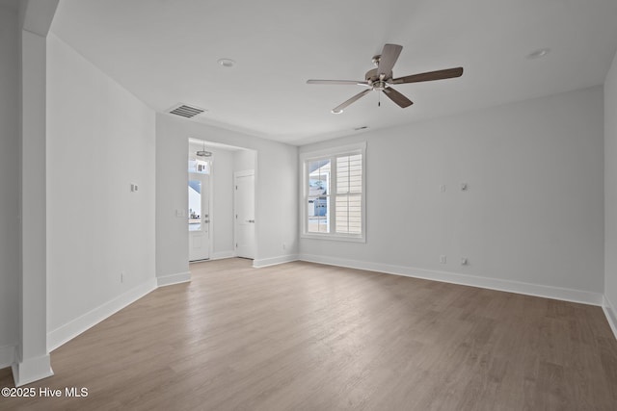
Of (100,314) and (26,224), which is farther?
(100,314)

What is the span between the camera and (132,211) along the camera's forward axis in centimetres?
402

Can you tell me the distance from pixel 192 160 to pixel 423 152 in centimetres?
513

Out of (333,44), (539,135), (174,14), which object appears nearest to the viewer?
(174,14)

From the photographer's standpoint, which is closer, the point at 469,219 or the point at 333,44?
the point at 333,44

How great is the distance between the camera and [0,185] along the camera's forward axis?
7.66 ft

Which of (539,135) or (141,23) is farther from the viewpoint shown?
(539,135)

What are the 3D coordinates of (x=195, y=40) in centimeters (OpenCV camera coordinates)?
(-103, -150, 274)

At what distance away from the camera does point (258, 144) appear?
6406 millimetres

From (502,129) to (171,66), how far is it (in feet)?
15.0

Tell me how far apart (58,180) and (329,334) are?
289 cm

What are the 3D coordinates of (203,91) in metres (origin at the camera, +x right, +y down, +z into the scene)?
(-1.37, -1.49, 3.95)

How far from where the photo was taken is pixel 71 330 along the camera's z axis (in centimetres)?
287

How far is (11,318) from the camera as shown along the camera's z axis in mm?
2350

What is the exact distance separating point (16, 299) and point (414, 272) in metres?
5.18

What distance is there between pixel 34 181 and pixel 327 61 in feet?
8.92

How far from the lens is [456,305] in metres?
3.80

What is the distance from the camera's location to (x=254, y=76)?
3477mm

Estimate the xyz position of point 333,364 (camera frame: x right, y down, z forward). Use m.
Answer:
(0.19, 1.25, 2.36)

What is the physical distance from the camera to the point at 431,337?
2.86 meters

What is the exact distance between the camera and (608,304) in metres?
3.39

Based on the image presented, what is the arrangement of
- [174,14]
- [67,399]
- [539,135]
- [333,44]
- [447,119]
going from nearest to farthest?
[67,399], [174,14], [333,44], [539,135], [447,119]

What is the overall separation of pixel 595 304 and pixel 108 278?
594 cm
